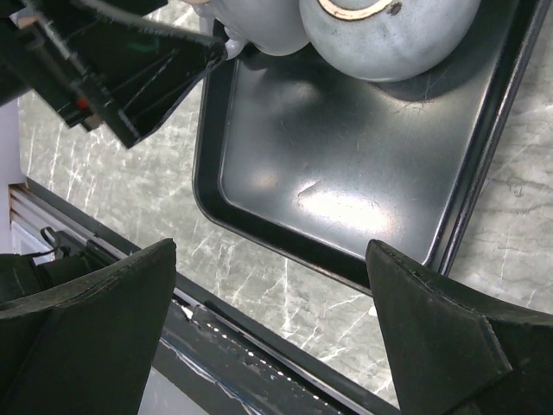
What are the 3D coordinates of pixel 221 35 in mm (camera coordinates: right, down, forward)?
(-52, -145, 288)

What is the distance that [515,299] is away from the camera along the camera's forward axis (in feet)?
0.725

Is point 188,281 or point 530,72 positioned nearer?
point 530,72

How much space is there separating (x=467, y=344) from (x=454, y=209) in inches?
7.14

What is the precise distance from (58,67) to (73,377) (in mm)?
145

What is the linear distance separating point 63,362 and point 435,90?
0.244 m

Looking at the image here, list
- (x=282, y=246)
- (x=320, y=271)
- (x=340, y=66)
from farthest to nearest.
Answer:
(x=282, y=246)
(x=320, y=271)
(x=340, y=66)

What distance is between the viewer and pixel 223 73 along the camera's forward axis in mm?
313

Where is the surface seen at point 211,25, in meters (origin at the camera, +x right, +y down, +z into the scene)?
(-0.055, -0.139, 0.259)

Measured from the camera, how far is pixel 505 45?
0.666ft

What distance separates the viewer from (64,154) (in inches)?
20.62

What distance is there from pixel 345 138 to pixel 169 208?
23.3cm

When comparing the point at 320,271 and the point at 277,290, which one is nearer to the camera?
the point at 320,271

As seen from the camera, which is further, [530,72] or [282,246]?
[282,246]

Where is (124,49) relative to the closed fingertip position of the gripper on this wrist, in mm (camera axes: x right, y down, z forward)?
(-71, -94, 13)

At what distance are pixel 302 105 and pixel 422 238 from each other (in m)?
0.143

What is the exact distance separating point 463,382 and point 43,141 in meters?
0.668

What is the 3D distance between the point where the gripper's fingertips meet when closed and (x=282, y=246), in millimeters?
146

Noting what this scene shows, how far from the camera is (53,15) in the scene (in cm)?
13.1

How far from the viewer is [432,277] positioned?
9.8 cm

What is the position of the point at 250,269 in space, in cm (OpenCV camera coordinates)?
(-3.3, 6.4, 34.6)

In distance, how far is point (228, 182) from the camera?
1.126 feet

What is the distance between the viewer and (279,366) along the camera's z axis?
1.131 ft

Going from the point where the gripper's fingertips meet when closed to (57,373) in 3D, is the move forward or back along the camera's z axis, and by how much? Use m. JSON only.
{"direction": "back", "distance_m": 0.077}

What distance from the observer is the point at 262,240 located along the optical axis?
0.302 meters

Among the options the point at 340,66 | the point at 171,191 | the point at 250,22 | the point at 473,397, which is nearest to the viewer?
the point at 473,397

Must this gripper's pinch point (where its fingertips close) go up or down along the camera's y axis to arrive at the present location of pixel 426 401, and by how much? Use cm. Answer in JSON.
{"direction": "down", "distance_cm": 3.3}
